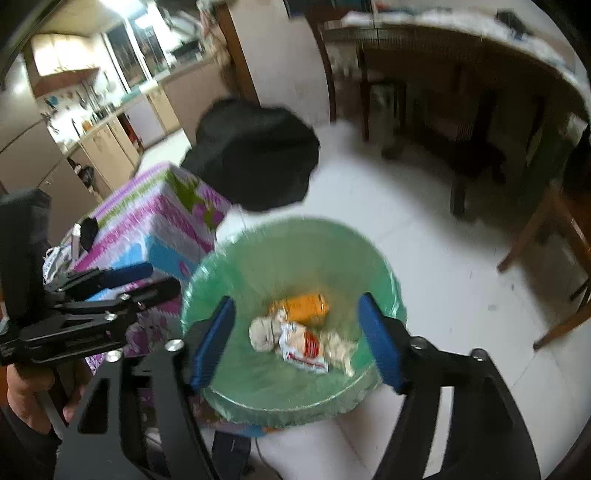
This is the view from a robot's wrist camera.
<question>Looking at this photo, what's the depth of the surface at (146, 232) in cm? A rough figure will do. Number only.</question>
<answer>33</answer>
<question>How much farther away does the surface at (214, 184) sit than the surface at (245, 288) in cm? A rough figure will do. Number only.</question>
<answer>73</answer>
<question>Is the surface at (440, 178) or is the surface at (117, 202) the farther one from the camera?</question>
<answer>surface at (440, 178)</answer>
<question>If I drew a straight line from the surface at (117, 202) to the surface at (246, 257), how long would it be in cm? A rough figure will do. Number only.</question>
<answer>46</answer>
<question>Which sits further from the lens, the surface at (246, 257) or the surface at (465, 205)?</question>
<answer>surface at (465, 205)</answer>
